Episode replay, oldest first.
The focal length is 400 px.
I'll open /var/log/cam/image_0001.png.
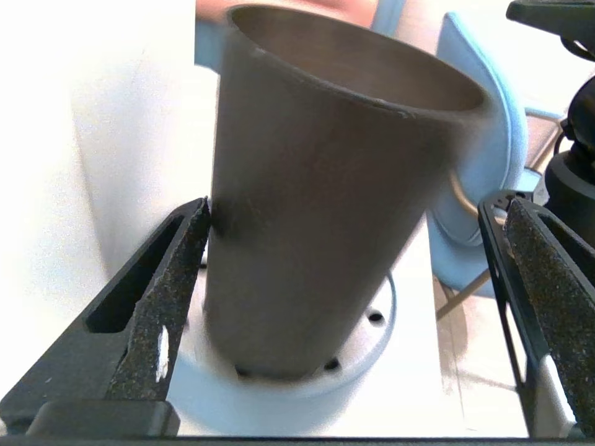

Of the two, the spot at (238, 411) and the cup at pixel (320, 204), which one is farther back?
The spot at (238, 411)
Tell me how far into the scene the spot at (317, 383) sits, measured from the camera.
Approximately 0.163m
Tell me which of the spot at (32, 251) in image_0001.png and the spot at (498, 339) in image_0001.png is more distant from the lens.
The spot at (498, 339) in image_0001.png
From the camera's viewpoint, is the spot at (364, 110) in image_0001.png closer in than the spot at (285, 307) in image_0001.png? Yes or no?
Yes
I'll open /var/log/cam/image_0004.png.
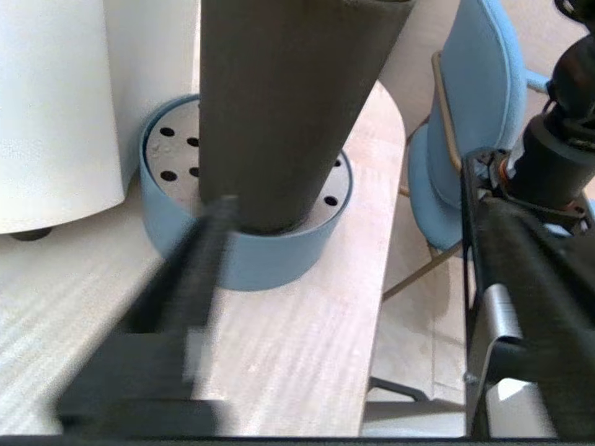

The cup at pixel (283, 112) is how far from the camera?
Approximately 0.153m
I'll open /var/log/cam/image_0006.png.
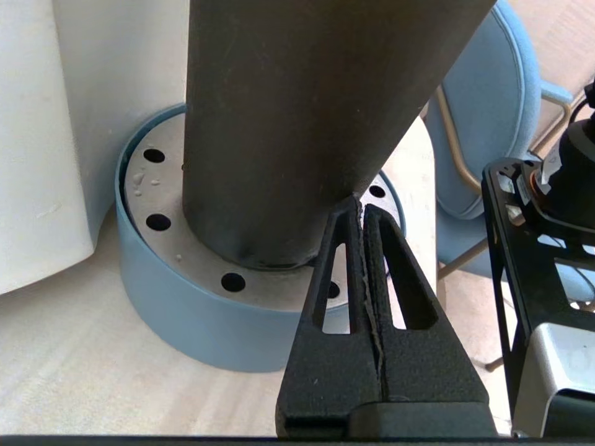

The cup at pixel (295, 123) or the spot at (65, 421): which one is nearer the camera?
The cup at pixel (295, 123)
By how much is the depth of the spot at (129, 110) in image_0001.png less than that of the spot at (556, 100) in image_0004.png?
0.232m
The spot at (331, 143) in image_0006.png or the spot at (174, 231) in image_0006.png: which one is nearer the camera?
The spot at (331, 143) in image_0006.png
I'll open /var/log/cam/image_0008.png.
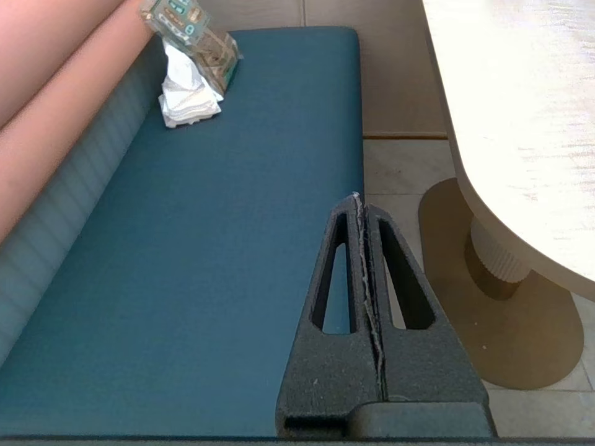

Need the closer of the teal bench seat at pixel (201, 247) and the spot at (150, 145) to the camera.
The teal bench seat at pixel (201, 247)
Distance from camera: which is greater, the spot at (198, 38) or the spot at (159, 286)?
The spot at (198, 38)
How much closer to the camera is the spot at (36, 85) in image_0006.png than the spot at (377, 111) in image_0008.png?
1.509m
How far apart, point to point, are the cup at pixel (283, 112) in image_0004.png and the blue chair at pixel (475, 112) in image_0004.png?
Approximately 0.672m
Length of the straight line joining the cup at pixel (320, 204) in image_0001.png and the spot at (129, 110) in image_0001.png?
Approximately 0.087m
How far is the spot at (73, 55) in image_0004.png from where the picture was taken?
Approximately 0.170m
